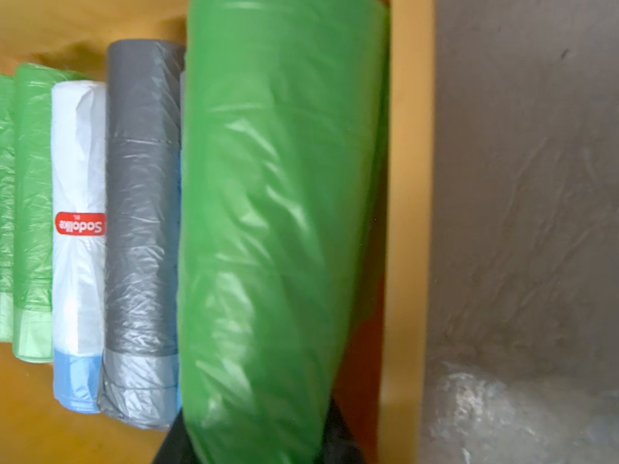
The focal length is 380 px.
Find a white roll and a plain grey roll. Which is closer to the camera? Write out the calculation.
White roll: at (77, 149), depth: about 17.9 cm
Plain grey roll: at (138, 386), depth: about 15.5 cm
Compare the depths: 15.5 < 17.9
Answer: plain grey roll
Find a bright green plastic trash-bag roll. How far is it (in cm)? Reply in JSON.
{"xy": [286, 57], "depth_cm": 8.1}
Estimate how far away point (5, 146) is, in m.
0.23
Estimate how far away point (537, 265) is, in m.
0.12
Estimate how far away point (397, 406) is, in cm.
7.7
